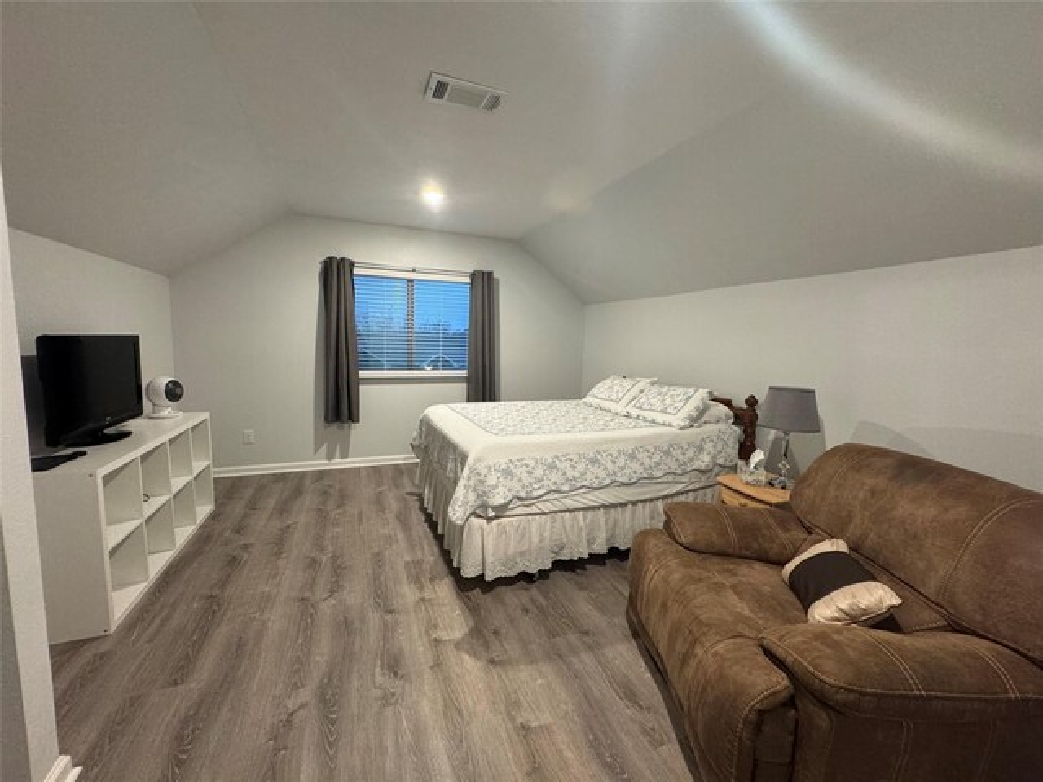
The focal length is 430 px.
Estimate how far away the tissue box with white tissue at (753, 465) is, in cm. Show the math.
Endpoints: (757, 448), (757, 485)
Real size ≈ 20.6 cm
Size in pixels = 485 - 448 = 37 px
Distance = focal length · real size / size in pixels = 430 · 20.6 / 37 = 239.4 cm
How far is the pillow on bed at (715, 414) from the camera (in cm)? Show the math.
Endpoints: (697, 422), (733, 421)
Real size ≈ 25.2 cm
Size in pixels = √((733 - 697)² + (422 - 421)²) = 36 px
Distance = focal length · real size / size in pixels = 430 · 25.2 / 36 = 301.0 cm
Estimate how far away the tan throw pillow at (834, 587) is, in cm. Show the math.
Endpoints: (799, 553), (874, 626)
Real size ≈ 32.8 cm
Size in pixels = √((874 - 799)² + (626 - 553)²) = 105 px
Distance = focal length · real size / size in pixels = 430 · 32.8 / 105 = 134.3 cm
